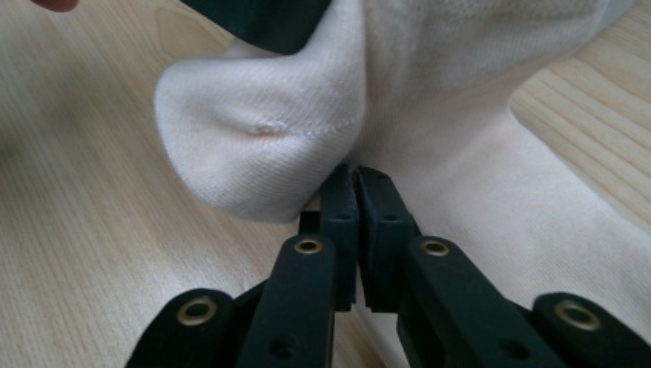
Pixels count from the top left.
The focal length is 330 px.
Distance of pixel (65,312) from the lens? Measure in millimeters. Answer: 107mm
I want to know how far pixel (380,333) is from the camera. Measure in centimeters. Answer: 9.6cm
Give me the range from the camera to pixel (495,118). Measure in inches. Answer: 4.1in
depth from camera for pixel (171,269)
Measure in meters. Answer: 0.111m
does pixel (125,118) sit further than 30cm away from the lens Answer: No
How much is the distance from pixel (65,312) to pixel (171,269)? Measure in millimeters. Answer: 36mm
